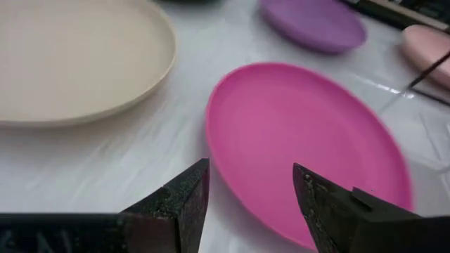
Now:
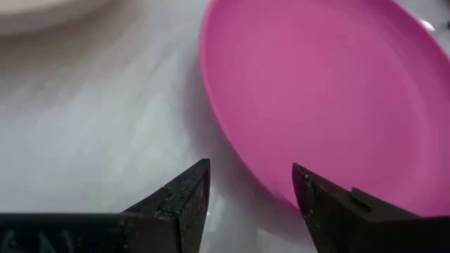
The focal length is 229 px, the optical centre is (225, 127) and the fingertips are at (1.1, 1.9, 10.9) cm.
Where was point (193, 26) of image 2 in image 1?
[203, 101]
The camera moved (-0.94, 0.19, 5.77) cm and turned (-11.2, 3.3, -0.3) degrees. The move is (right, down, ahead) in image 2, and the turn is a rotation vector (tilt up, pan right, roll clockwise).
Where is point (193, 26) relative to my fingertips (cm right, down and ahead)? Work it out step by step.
Same point in image 1: (203, 101)
Lens distortion: small
With the camera's turn undone = (203, 101) rotated by (11.2, -3.3, 0.3) degrees = (189, 53)
Parallax in y = 53 - 26 = 27 px
Pixels from centre = 53 - 127 = -74 px
Depth = (focal length * move down - pixels from centre * move ahead) / parallax = (229 * 0.19 - (-74) * 5.77) / 27 = (43.51 - (-426.98)) / 27 = 470.49 / 27 = 17.4 cm
Right of the camera = (x - centre x) * depth / focal length = (193 - 225) * 17.4 / 229 = -2.4 cm
Down from the camera = (y - centre y) * depth / focal length = (26 - 127) * 17.4 / 229 = -7.7 cm
Offset = (right, down, depth) - fingertips = (-2.4, -7.7, 17.4) - (1.1, 1.9, 10.9) = (-3.5, -9.6, 6.5) cm
Between the fingers? no
